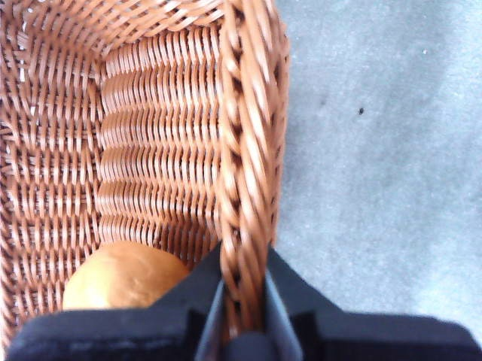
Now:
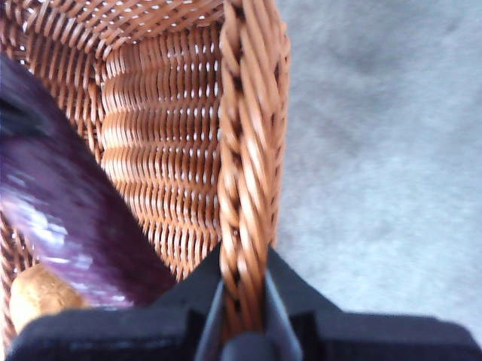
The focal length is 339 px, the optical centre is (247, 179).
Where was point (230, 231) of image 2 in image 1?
moved
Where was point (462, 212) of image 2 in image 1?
[379, 263]
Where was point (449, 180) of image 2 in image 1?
[359, 235]
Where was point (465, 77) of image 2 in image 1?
[345, 142]
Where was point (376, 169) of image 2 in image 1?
[295, 238]
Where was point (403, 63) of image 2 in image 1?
[292, 138]
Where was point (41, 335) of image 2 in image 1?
on the gripper
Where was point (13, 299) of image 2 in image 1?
out of view
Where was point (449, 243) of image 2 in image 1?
[377, 296]
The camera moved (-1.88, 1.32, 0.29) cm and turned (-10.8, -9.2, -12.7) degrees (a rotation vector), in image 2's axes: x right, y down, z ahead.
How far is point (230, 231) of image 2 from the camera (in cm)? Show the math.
Same point in image 1: it moved, so can't triangulate
Estimated depth ≈ 9.4 cm
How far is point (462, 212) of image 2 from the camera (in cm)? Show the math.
Same point in image 1: (379, 263)
Lens distortion: small
Corrected for the turn = (379, 263) rotated by (10.8, 9.2, 12.7) degrees = (423, 235)
Shift in x = 423 − 462 = -39 px
Pixels from centre = 423 − 247 = 176 px
Depth = (focal length × move right − pixels from centre × move ahead) / shift = (339 × (-1.88) − 176 × 0.29) / (-39) = (-637.32 − 51.04) / (-39) = -688.36 / (-39) = 17.7 cm
